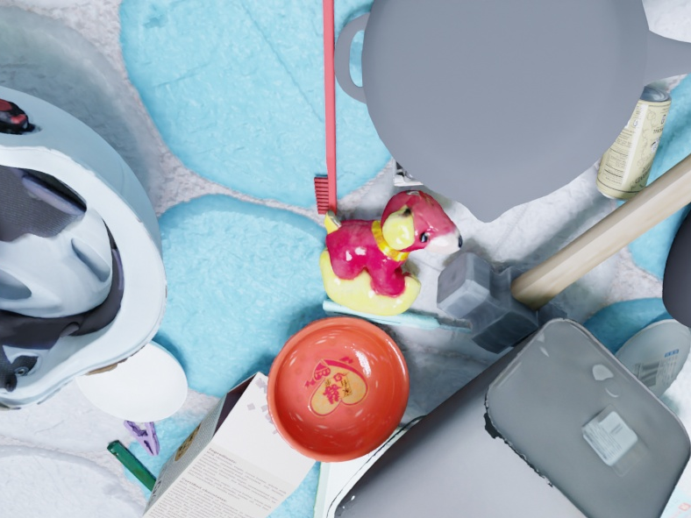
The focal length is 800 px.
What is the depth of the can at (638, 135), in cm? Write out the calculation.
Edge pixels: (650, 84), (615, 199)
True size ≈ 9.0 cm
Size in pixels = √((650 − 615)² + (199 − 84)²) = 120 px
Depth = focal length × true size / size in pixels = 800 × 9.0 / 120 = 60.0 cm
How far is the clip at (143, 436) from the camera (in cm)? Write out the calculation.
Edge pixels: (125, 420), (156, 456)
True size ≈ 4.8 cm
Size in pixels = √((156 − 125)² + (456 − 420)²) = 48 px
Depth = focal length × true size / size in pixels = 800 × 4.8 / 48 = 80.0 cm
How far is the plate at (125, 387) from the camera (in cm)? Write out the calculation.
Edge pixels: (91, 404), (178, 361)
True size ≈ 9.1 cm
Size in pixels = √((178 − 91)² + (404 − 361)²) = 97 px
Depth = focal length × true size / size in pixels = 800 × 9.1 / 97 = 75.1 cm
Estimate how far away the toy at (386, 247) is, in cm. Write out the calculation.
Edge pixels: (325, 245), (461, 245)
True size ≈ 11.2 cm
Size in pixels = 461 − 325 = 136 px
Depth = focal length × true size / size in pixels = 800 × 11.2 / 136 = 65.9 cm
